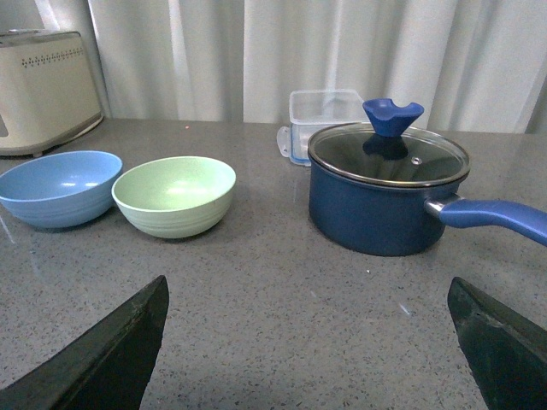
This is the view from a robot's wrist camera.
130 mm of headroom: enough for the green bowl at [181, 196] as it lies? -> yes
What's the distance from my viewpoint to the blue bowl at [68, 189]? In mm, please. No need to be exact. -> about 448 mm
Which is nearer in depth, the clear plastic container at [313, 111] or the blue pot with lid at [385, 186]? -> the blue pot with lid
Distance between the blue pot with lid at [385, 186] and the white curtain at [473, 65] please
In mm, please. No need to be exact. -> about 541 mm
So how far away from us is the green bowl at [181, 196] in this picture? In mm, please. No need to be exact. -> about 437 mm
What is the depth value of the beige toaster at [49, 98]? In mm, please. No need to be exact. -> about 581 mm
